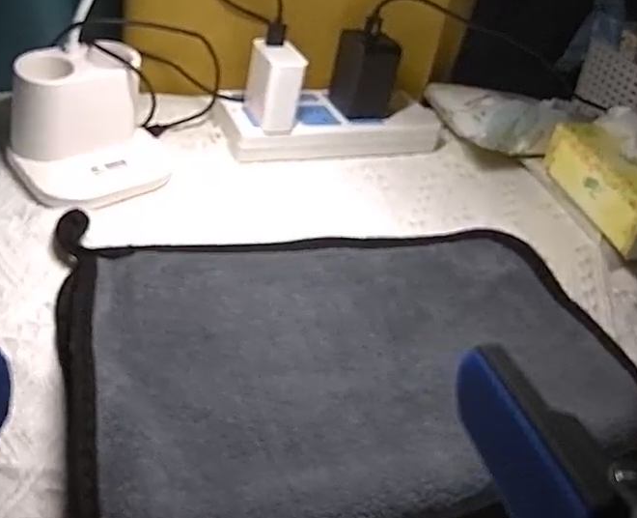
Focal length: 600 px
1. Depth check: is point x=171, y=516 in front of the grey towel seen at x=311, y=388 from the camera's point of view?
Yes.
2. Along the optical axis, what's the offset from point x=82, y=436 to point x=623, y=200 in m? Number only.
0.192
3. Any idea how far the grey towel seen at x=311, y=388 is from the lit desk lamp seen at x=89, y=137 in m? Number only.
0.230
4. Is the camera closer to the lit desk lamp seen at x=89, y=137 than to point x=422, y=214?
Yes.
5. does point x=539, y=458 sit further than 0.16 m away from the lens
No.
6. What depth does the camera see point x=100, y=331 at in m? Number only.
0.270
